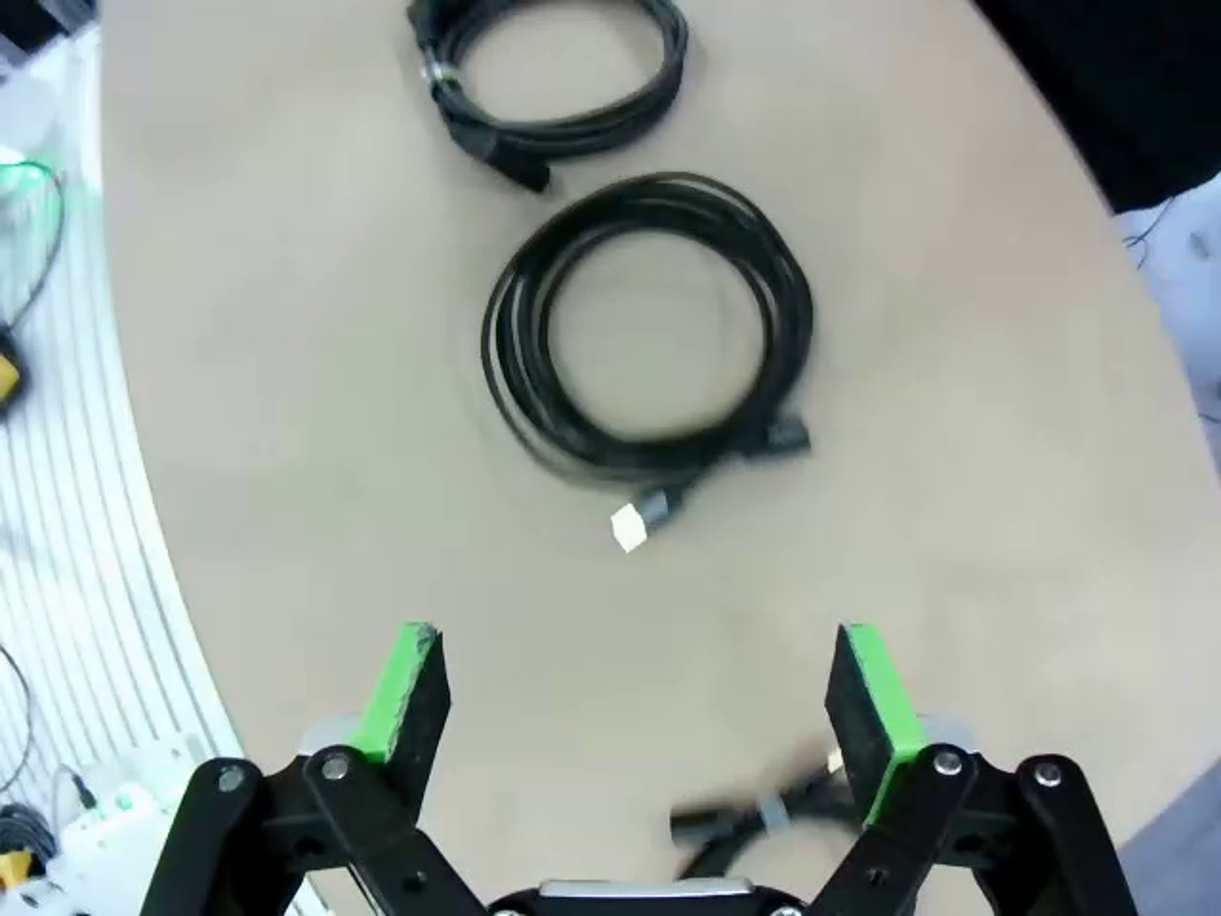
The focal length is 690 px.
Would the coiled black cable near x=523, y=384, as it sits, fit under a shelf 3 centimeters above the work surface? yes
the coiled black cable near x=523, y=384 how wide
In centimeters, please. 16.2 centimeters
